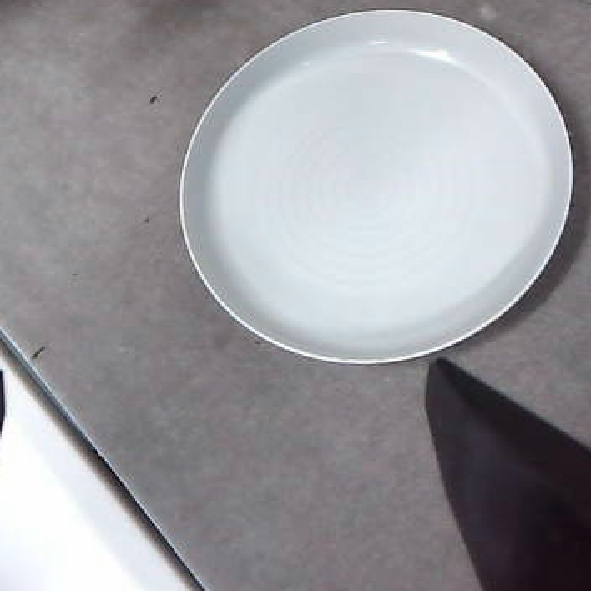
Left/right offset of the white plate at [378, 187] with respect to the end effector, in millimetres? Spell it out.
right eighty millimetres
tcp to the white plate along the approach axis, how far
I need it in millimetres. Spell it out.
two hundred forty-six millimetres
